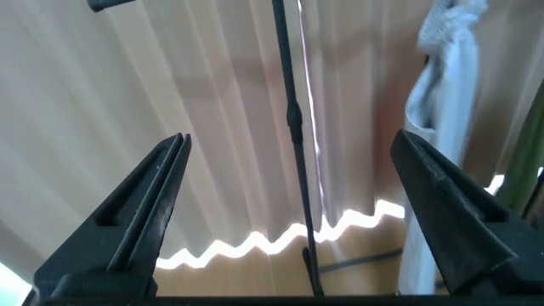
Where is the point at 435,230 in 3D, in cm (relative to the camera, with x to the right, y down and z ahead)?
(7.3, 3.4, 12.0)

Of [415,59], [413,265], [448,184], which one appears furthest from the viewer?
[415,59]

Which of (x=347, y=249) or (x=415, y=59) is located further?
(x=347, y=249)

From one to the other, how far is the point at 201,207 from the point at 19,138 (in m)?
0.618

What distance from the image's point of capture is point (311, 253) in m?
0.920

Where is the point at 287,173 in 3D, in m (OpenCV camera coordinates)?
(0.073, 0.086, 1.095)

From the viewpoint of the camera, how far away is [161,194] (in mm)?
114

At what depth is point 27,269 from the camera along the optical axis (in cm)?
115.5

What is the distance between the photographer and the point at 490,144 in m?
1.137

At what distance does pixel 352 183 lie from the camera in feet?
3.751

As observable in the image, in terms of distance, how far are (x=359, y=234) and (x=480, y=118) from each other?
66.8 cm

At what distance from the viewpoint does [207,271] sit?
1.262 meters

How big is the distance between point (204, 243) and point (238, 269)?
0.197 m

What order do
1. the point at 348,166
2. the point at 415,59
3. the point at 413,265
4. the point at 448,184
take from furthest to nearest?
1. the point at 348,166
2. the point at 415,59
3. the point at 413,265
4. the point at 448,184

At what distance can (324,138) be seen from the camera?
0.983 metres

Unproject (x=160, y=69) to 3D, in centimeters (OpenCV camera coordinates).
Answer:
(-30.2, -22.9, 76.7)

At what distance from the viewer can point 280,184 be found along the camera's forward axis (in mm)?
1117

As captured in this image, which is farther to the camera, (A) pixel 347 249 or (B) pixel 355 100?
(A) pixel 347 249

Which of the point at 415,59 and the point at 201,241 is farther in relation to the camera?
the point at 201,241

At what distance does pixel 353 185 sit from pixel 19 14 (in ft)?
3.780

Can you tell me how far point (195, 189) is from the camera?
1.064 m

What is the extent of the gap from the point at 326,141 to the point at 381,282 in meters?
0.601

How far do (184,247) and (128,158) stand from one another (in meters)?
0.548
